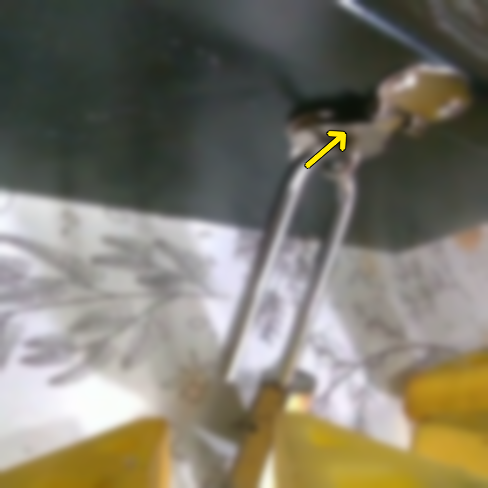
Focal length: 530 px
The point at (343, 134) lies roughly 6 centimeters from the fingertips.
